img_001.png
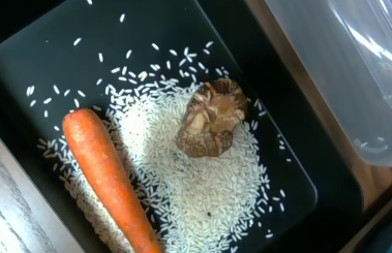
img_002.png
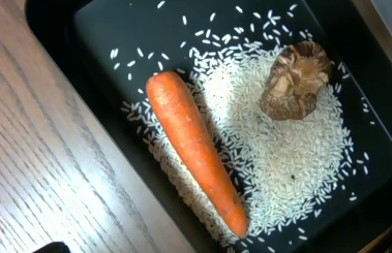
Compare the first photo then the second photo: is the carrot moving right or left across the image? right
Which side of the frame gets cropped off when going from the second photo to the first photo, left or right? left
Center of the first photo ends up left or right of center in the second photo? right
